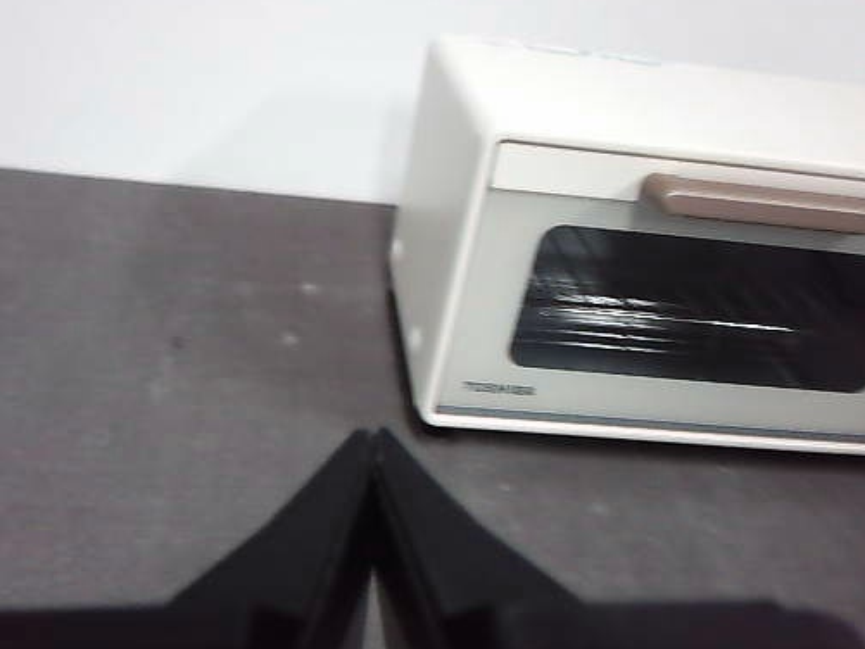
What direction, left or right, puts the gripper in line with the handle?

right

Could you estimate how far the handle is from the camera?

35.7 centimetres

